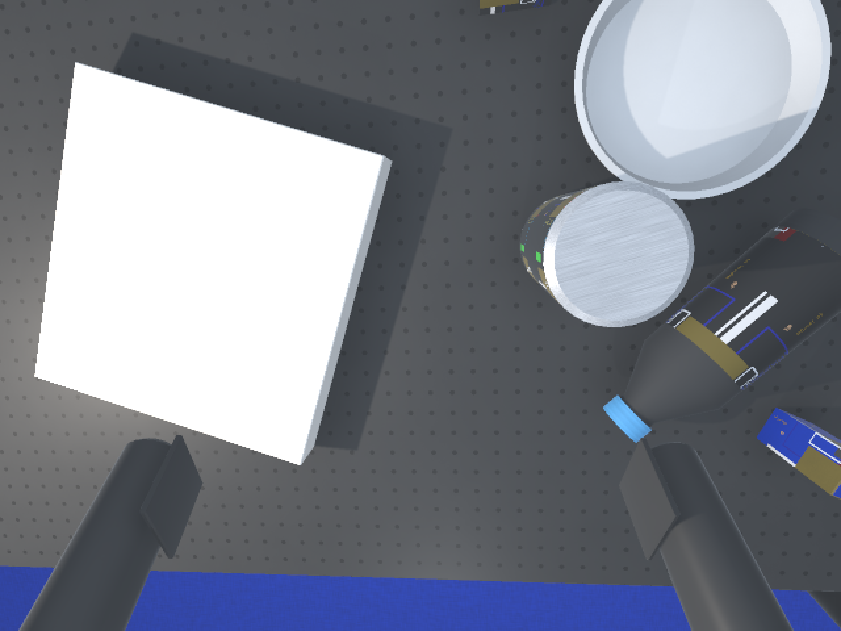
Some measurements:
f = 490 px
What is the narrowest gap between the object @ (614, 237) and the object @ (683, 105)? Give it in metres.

0.015 m.

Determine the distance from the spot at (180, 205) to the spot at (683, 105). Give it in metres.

0.333 m.

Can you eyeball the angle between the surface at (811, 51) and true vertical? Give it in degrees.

19 degrees.

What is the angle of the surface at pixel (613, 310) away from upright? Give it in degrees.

90 degrees.

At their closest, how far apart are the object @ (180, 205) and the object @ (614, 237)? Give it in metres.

0.100 m.

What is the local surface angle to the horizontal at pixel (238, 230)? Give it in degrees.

0 degrees.

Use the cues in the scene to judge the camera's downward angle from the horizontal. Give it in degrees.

77 degrees.

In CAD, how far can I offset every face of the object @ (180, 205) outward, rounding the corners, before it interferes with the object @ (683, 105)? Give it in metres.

0.121 m.

